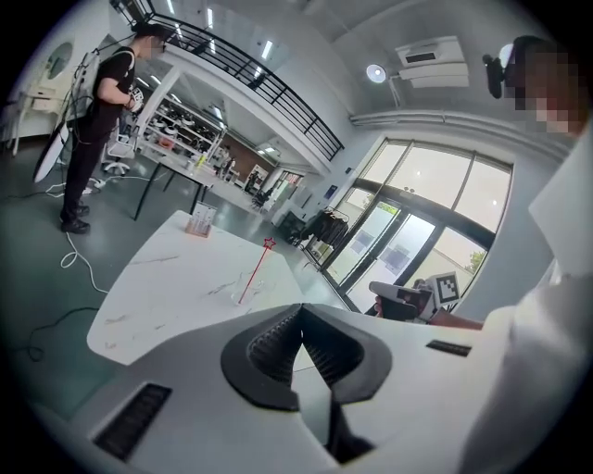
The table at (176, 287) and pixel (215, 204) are three hundred thirty-one centimetres apart.
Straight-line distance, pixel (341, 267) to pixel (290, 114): four hundred forty-nine centimetres.
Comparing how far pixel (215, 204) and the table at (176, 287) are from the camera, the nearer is the table at (176, 287).
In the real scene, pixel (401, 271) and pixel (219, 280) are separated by two hundred eighty-seven centimetres, point to point.
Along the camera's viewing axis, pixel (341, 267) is three hundred twenty-six centimetres out.
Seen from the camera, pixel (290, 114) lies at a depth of three hundred thirty-two centimetres.
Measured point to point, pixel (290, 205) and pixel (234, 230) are two hundred thirty-eight centimetres apart.
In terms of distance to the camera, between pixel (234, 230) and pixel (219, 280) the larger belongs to pixel (234, 230).
